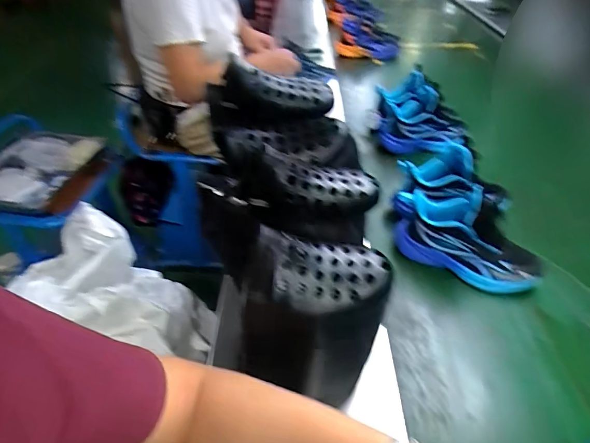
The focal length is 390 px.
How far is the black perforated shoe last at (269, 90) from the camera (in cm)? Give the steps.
Edge pixels: (206, 91), (333, 94)
Actual span ≈ 15.7 cm
Span in pixels = √((333 - 206)² + (94 - 91)²) = 127 px
Depth = focal length × actual span / span in pixels = 390 × 15.7 / 127 = 48.2 cm
